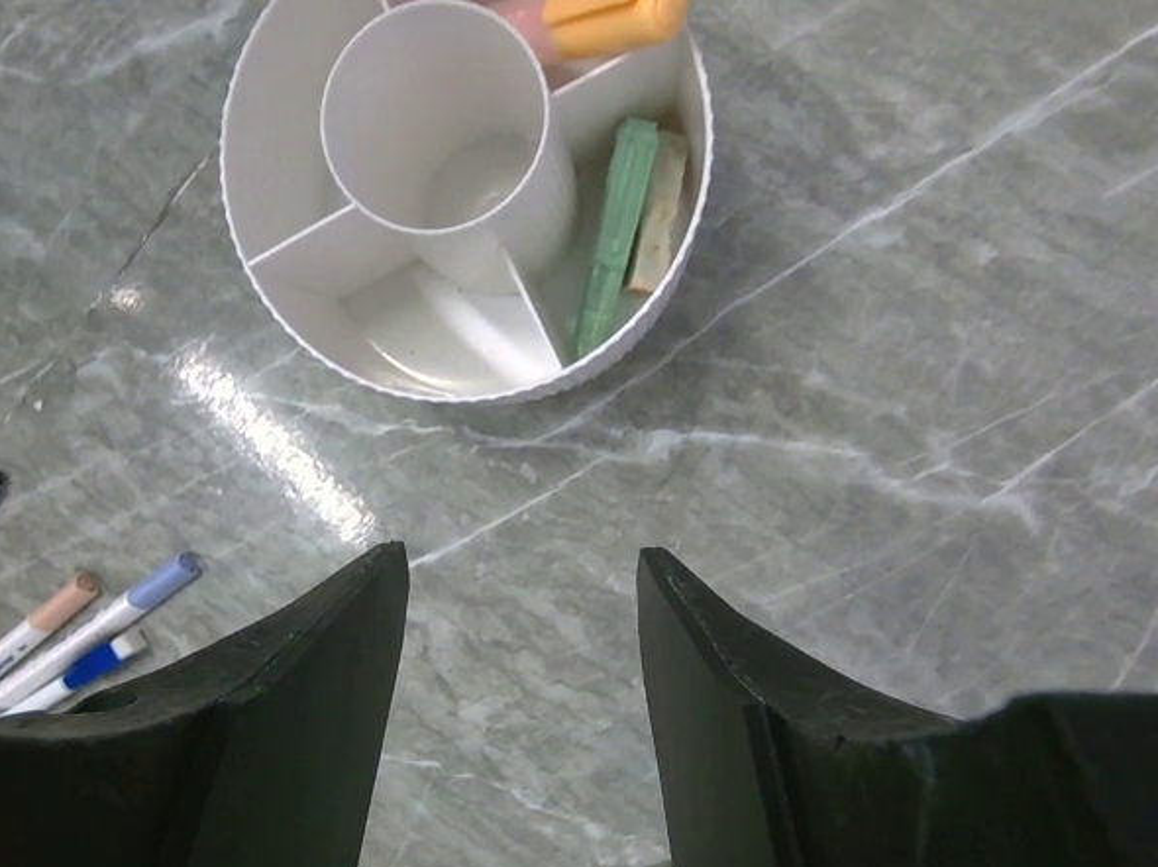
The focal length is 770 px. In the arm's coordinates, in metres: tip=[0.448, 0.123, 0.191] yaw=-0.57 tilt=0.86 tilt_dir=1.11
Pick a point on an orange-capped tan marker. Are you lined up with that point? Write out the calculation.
Orange-capped tan marker: at (83, 589)
Spot straight below the gripper: (588, 501)
Gap right in the image ~ -0.228 m
Gap up in the image ~ -0.041 m
Image right, in the arm's axes = (cos(yaw), sin(yaw)) = (cos(-0.57), sin(-0.57)) = (0.842, -0.540)
Image up, in the arm's axes = (-sin(yaw), cos(yaw)) = (0.540, 0.842)
Move = gap right * image right + gap up * image up = -0.228 * (0.842, -0.540) + (-0.041) * (0.540, 0.842) = (-0.214, 0.089) m
Target = tip + move = (0.448, 0.123) + (-0.214, 0.089) = (0.234, 0.212) m
Length of the move = sqrt((-0.214)**2 + 0.089**2) = 0.232 m
Lined up (within 0.02 m)? 0.232 >= 0.02, so no
